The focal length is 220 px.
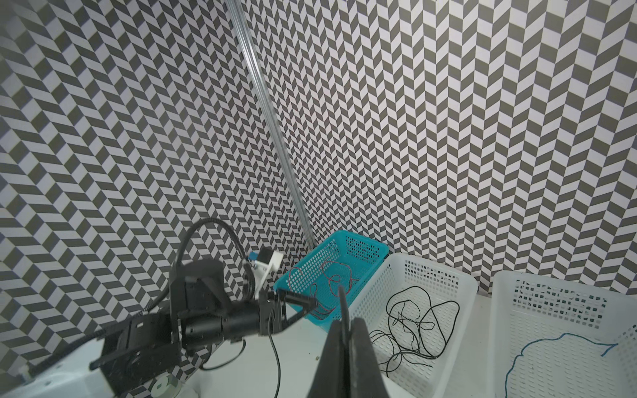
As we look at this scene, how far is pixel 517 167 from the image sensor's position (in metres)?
0.458

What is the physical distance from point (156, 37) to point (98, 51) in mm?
127

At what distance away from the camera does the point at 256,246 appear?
859 millimetres

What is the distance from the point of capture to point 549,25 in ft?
1.126

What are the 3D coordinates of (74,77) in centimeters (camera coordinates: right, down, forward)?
(-54.0, -24.8, 46.3)

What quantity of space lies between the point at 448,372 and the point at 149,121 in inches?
34.73

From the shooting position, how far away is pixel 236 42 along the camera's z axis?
707 mm

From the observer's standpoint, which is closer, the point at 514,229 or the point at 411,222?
the point at 514,229

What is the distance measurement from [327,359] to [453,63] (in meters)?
0.530

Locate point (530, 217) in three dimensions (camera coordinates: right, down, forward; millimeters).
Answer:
(435, 25, 488)

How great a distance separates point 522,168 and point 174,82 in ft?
2.830

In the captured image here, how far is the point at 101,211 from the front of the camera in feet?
1.692

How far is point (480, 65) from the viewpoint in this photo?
41.2 centimetres

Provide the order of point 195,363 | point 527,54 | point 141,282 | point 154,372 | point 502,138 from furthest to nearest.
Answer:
point 195,363 → point 141,282 → point 502,138 → point 527,54 → point 154,372

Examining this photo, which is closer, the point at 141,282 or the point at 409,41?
the point at 409,41

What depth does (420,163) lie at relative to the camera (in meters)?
0.575

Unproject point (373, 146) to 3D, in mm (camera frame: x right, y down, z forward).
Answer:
(116, -156, 635)

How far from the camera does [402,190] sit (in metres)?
0.651

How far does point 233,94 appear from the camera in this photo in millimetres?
721

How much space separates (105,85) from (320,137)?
53.2 cm

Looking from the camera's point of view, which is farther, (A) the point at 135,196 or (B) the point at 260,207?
(B) the point at 260,207

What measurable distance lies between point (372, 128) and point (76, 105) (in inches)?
26.30

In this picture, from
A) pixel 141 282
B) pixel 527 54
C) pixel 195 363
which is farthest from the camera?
pixel 195 363
